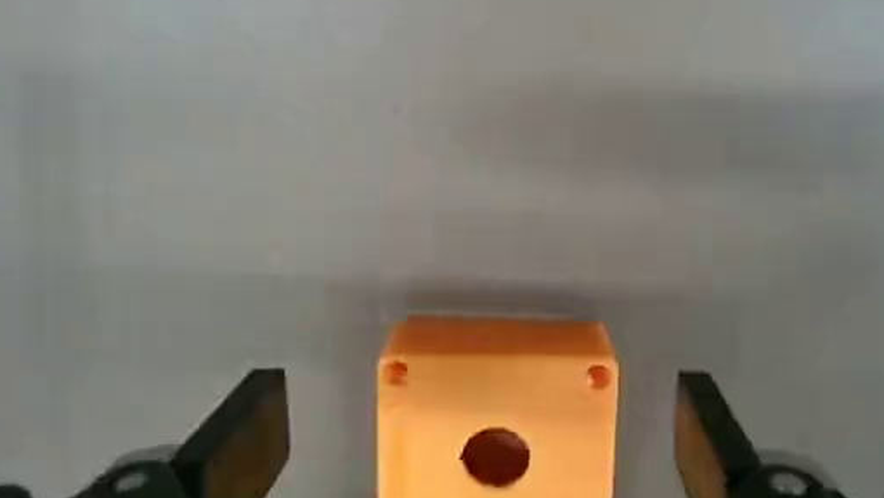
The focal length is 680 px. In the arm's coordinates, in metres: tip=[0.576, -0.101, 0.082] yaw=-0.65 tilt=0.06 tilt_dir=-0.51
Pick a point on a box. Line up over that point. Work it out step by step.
Box: pixel (494, 460)
Going straight down, the gripper lands at: (488, 279)
Error right in the picture ≈ 0.002 m
Error up in the picture ≈ -0.054 m
Picture right, in the arm's axes = (cos(yaw), sin(yaw)) = (cos(-0.65), sin(-0.65)) = (0.796, -0.605)
Picture up, in the arm's axes = (-sin(yaw), cos(yaw)) = (0.605, 0.796)
Move = error right × picture right + error up × picture up = 0.002 × (0.796, -0.605) + (-0.054) × (0.605, 0.796) = (-0.031, -0.044) m
Target = tip + move = (0.576, -0.101) + (-0.031, -0.044) = (0.545, -0.145) m
Distance to move = √((-0.031)² + (-0.044)²) = 0.054 m
Already lined up (within 0.02 m)? 0.054 ≥ 0.02, so no
